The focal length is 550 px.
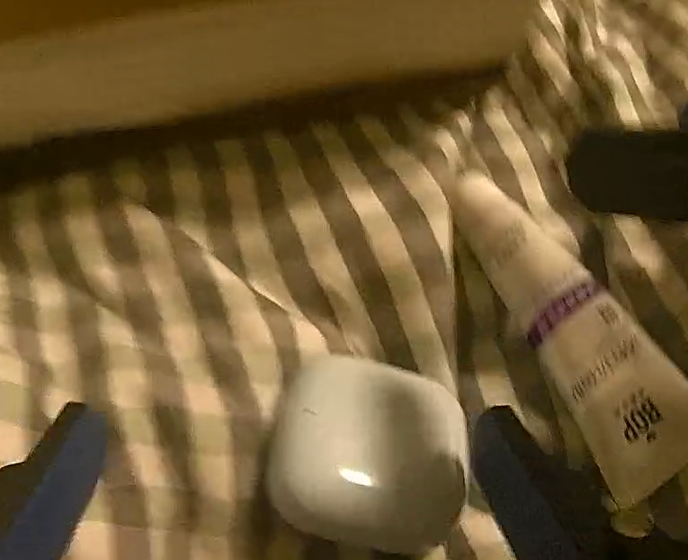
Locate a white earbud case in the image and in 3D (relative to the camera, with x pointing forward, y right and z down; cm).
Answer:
[366,463], at (12.2, 0.6, 4.2)

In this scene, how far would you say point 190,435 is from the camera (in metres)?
0.13

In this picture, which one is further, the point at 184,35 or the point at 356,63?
the point at 356,63

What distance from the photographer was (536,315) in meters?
0.15

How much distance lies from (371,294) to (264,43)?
81 millimetres

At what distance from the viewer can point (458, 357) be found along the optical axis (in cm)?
15.8

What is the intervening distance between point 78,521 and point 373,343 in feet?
0.31

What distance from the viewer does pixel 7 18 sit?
0.353 ft

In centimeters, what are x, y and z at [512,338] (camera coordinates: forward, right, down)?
(16.1, 5.1, 1.8)

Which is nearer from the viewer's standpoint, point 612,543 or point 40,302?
point 612,543

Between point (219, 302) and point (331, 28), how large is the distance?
8.8cm

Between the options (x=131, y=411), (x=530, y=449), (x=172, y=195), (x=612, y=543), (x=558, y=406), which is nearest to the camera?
(x=612, y=543)

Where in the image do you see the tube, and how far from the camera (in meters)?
(568,331), 0.143 meters

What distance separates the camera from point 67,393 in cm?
12.3

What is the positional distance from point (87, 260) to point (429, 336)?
0.333 ft

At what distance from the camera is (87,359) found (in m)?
0.13

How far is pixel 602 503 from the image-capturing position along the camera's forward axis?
7.9cm

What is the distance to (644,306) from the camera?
0.471 ft

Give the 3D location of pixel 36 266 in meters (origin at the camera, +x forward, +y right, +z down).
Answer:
(0.148, -0.092, -0.003)
